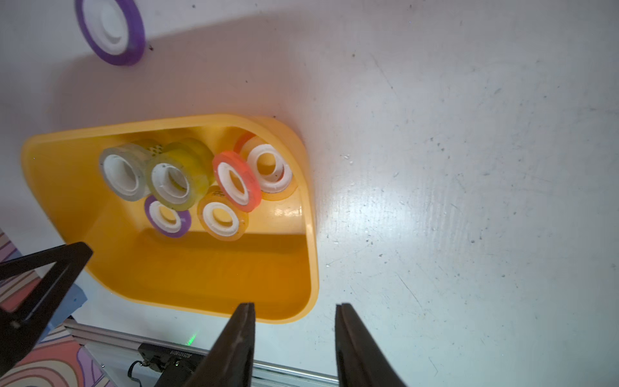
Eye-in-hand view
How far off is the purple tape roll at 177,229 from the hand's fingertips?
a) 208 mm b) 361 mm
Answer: a
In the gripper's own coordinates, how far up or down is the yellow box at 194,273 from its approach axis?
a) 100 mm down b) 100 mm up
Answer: a
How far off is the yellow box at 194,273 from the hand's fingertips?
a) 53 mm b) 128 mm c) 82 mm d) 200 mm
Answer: d
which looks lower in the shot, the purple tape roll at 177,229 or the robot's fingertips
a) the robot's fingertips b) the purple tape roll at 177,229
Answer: a
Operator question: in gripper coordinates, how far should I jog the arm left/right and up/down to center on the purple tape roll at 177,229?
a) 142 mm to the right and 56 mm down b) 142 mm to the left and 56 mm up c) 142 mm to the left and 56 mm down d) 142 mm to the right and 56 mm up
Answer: c
